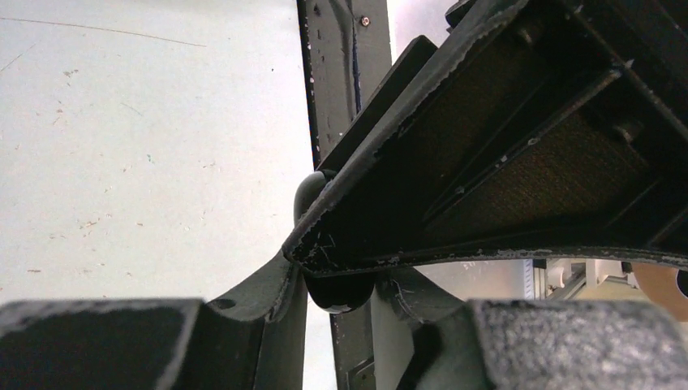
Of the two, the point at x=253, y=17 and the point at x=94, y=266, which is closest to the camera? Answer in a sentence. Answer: Of the point at x=253, y=17 and the point at x=94, y=266, the camera is closer to the point at x=94, y=266.
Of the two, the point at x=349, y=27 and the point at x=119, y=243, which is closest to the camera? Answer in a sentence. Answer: Of the point at x=349, y=27 and the point at x=119, y=243, the camera is closer to the point at x=119, y=243.
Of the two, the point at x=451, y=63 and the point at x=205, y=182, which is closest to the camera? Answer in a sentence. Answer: Of the point at x=451, y=63 and the point at x=205, y=182, the camera is closer to the point at x=451, y=63.
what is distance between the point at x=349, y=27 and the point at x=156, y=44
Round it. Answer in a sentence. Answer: A string stretched from the point at x=349, y=27 to the point at x=156, y=44 would measure 20 centimetres.
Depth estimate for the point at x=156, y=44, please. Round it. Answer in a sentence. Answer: The range from the camera to the point at x=156, y=44 is 26 centimetres.
